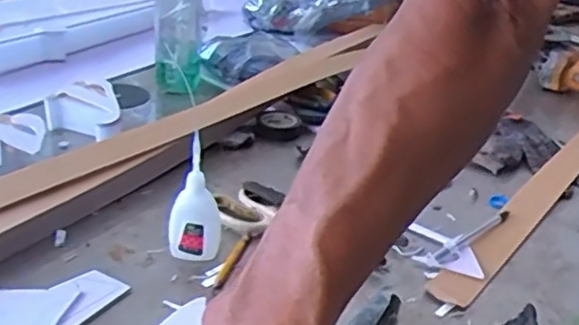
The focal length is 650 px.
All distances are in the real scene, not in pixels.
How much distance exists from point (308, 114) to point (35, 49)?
16.16 inches

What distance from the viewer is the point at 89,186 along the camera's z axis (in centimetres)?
62.2

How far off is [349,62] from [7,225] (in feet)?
1.898

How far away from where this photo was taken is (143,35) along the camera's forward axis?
1.123 metres

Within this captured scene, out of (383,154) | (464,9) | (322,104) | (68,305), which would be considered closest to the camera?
(383,154)

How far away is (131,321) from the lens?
1.643 feet

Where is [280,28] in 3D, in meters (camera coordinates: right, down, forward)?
(-0.018, -0.249, 1.206)

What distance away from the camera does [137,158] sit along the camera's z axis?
670 mm

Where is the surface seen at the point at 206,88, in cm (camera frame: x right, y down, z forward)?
(-13.0, -11.6, 102.4)

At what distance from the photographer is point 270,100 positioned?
834mm

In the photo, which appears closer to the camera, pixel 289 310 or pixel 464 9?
pixel 289 310

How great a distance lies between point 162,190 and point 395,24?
1.330ft

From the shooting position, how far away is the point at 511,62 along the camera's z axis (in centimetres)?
34.1

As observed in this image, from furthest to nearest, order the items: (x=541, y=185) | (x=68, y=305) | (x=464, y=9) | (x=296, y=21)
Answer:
(x=296, y=21), (x=541, y=185), (x=68, y=305), (x=464, y=9)

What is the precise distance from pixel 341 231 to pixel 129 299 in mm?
303

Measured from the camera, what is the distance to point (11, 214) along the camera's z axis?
0.561 meters

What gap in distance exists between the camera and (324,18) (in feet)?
3.843

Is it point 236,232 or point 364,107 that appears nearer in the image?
point 364,107

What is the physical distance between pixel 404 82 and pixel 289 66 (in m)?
0.614

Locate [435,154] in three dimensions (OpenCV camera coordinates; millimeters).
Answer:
(71, -4, 315)

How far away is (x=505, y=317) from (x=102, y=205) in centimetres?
38.4

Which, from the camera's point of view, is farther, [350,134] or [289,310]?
[350,134]

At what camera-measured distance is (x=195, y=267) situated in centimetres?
57.1
